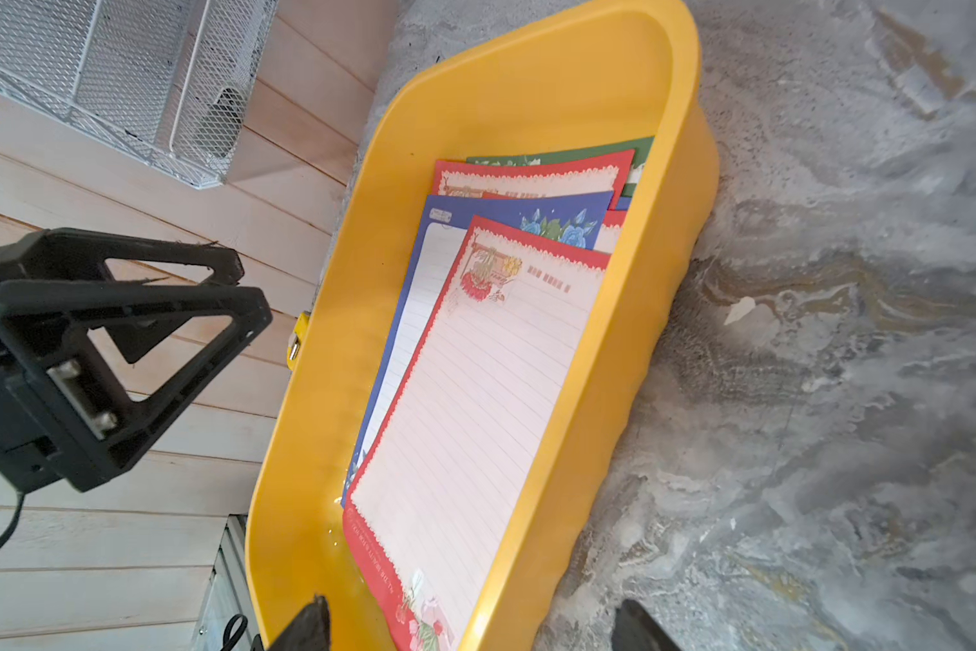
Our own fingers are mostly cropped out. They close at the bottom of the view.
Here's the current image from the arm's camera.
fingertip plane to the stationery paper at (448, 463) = 16 centimeters
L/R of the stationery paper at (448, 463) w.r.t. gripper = left
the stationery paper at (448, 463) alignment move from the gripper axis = left by 2 centimeters and down by 8 centimeters
